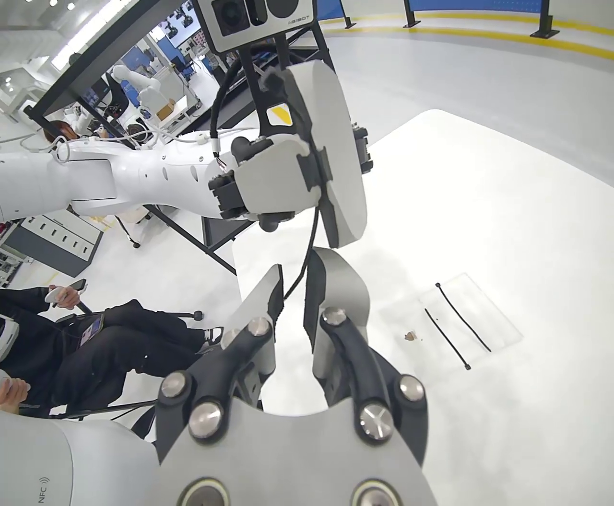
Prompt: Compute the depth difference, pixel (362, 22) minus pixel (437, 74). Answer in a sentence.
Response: The additional distance from the camera to pixel (362, 22), beyond pixel (437, 74), is 125.8 cm.

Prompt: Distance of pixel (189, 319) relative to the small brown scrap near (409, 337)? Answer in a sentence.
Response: The direct distance between the small brown scrap near (409, 337) and pixel (189, 319) works out to 138.6 cm.

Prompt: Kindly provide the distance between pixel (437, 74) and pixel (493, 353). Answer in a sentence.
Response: Between pixel (437, 74) and pixel (493, 353), the distance is 230.1 cm.

